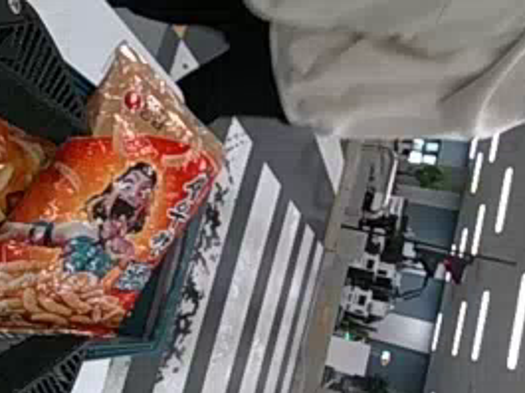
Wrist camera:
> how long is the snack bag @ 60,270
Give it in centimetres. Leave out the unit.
21.5
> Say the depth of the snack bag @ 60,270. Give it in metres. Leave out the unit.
0.320
